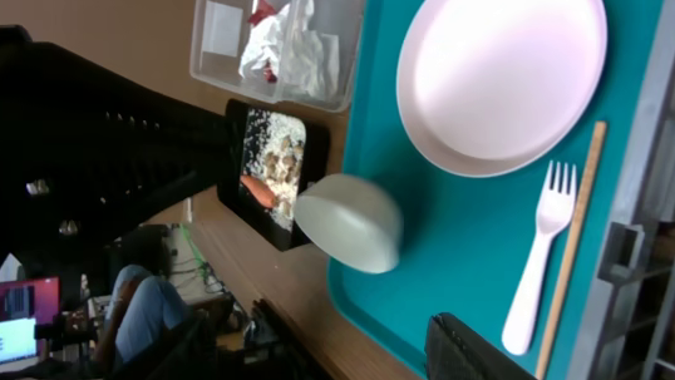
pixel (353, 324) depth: 48.1cm
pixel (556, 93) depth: 30.9cm
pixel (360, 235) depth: 38.5cm
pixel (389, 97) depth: 45.2cm
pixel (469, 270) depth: 37.4cm
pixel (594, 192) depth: 29.4cm
